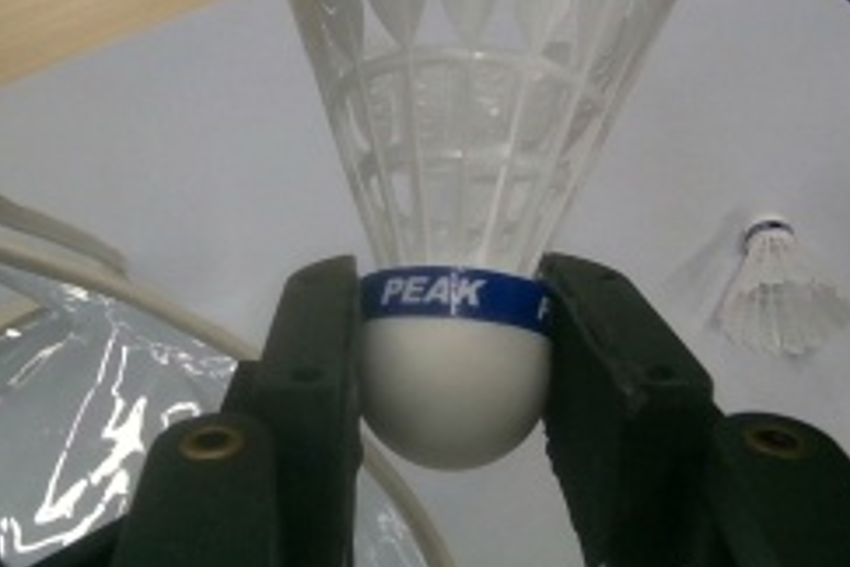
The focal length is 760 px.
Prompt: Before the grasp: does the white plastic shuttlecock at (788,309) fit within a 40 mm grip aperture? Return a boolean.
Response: false

